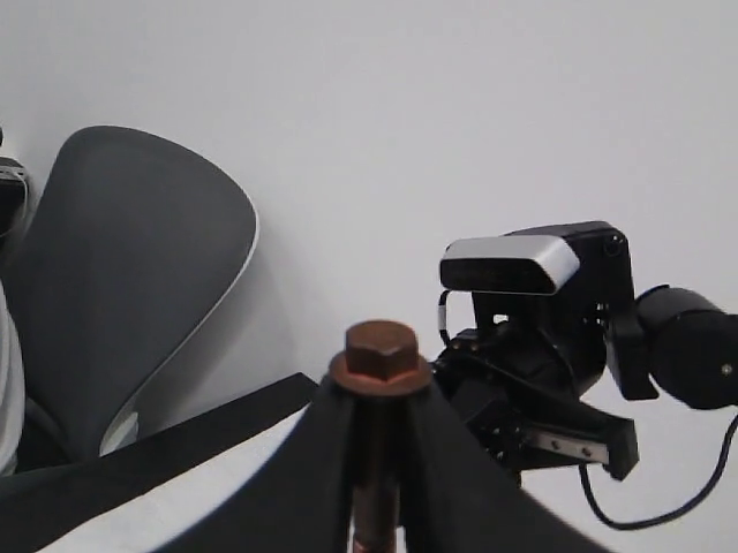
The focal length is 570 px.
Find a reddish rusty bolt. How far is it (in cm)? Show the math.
Pixel: (381, 362)
Edge pixels: (380, 320), (380, 395)
Size in the image = 395 - 320 = 75 px
Physical size ~ 1.4 cm
Depth = focal length * physical size / size in the image = 570 * 1.4 / 75 = 10.6 cm
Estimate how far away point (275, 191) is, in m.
0.888
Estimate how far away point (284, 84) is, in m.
0.851
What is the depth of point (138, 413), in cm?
106.9
